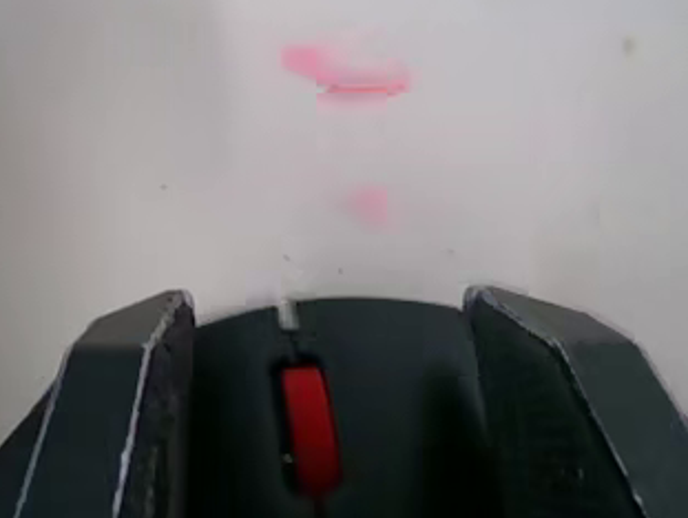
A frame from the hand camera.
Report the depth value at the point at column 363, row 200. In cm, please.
~12.6 centimetres
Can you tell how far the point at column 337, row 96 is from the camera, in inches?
~5.3 inches
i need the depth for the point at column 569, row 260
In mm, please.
~123 millimetres
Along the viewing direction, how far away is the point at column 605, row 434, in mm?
~67 millimetres
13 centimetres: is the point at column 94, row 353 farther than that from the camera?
No
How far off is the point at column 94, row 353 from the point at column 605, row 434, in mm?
~42 millimetres
